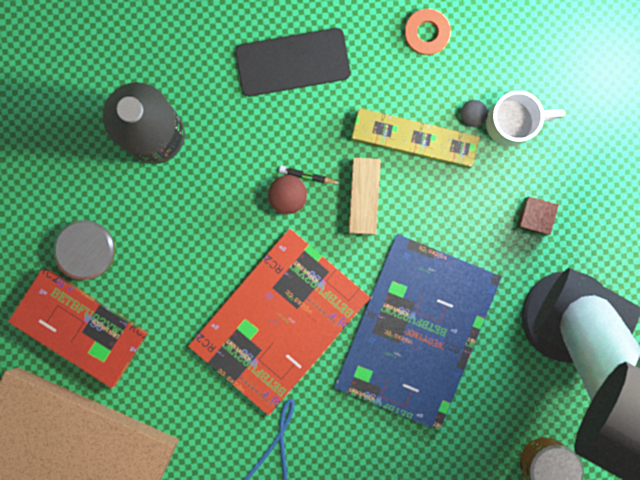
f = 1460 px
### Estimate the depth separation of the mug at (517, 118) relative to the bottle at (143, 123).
Roughly 0.28 m farther from the camera.

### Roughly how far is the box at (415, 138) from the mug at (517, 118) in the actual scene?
Looks like 0.16 m.

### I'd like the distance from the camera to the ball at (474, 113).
The camera is 2.08 m from the ball at (474, 113).

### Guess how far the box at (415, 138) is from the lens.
2.07 m from the camera.

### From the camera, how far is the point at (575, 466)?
Roughly 1.99 m from the viewpoint.

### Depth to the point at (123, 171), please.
The point at (123, 171) sits about 2.11 m away.

